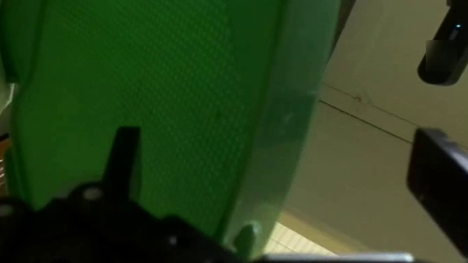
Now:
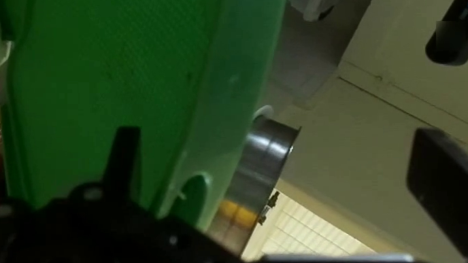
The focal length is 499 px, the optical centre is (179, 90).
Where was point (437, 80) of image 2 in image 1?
[413, 99]
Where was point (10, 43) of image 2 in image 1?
[14, 85]
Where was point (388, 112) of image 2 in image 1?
[368, 132]
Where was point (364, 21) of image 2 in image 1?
[339, 44]
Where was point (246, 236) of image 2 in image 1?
out of view
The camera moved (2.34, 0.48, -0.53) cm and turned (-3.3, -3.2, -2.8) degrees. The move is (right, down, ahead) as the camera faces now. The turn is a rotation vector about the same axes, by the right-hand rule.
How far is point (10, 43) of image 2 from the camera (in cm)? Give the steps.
Same point in image 1: (14, 85)
Lens distortion: small
Corrected for the turn = (14, 85) rotated by (3.3, 3.2, 2.8) degrees = (45, 49)
Shift in x = 45 - 10 = 35 px
Pixels from centre = 45 - 179 = -134 px
Depth = (focal length * move right - pixels from centre * move ahead) / shift = (499 * 2.34 - (-134) * (-0.53)) / 35 = (1167.66 - 71.02) / 35 = 1096.64 / 35 = 31.3 cm
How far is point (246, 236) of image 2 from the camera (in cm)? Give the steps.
Same point in image 1: out of view, so can't triangulate
Depth: about 60.9 cm
